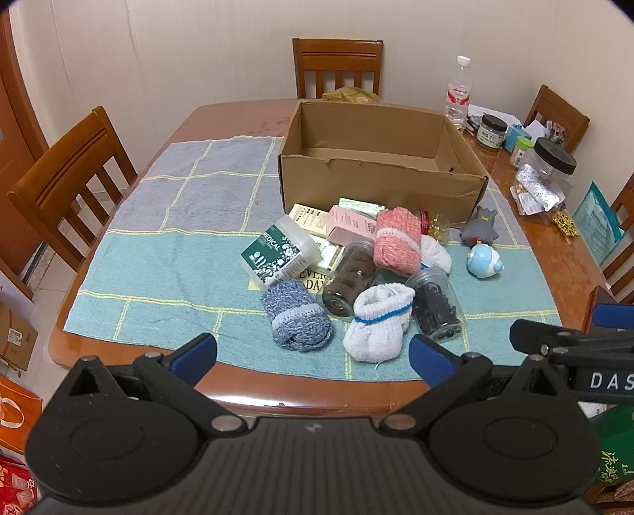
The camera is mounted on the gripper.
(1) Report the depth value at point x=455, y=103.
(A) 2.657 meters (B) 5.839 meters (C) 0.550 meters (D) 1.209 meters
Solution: C
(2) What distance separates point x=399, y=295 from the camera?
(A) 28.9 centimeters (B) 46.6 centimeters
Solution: A
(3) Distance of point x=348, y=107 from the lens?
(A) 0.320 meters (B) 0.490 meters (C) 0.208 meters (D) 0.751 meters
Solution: B
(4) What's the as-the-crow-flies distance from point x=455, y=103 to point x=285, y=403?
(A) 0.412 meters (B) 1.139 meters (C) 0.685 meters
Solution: C
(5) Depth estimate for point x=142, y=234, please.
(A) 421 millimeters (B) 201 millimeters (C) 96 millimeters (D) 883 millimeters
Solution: A
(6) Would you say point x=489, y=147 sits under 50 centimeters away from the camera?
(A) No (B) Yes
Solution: A
